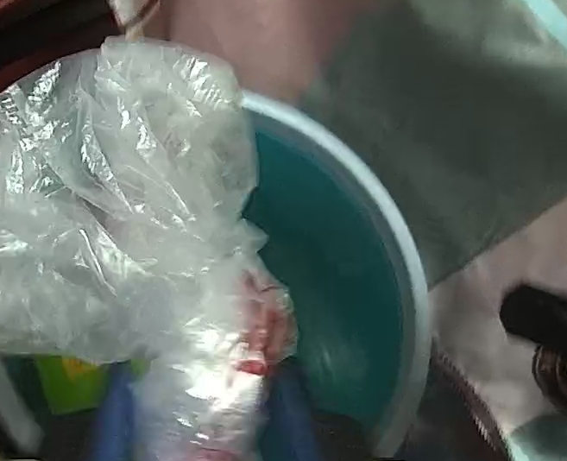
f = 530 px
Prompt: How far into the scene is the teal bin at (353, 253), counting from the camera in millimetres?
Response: 325 millimetres

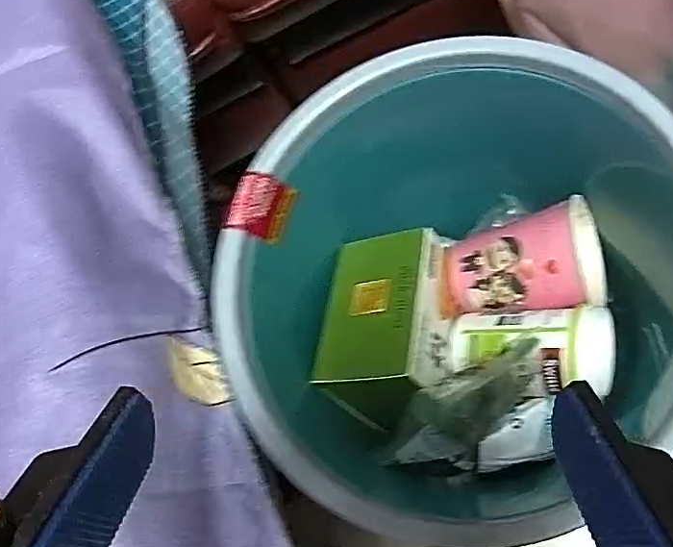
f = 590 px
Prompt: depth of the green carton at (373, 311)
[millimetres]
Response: 327 millimetres

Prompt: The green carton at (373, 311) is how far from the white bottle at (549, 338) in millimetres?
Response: 98 millimetres

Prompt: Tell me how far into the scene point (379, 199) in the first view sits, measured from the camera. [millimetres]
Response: 302 millimetres

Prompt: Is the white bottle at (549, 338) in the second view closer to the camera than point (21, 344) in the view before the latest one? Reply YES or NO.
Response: NO

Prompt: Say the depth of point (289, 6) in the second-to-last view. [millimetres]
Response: 303 millimetres

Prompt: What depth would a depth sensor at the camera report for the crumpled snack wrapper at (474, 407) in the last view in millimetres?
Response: 303 millimetres

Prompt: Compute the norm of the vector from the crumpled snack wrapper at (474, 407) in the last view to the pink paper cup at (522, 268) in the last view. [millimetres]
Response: 85 millimetres

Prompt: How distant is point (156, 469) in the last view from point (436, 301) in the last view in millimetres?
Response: 179 millimetres

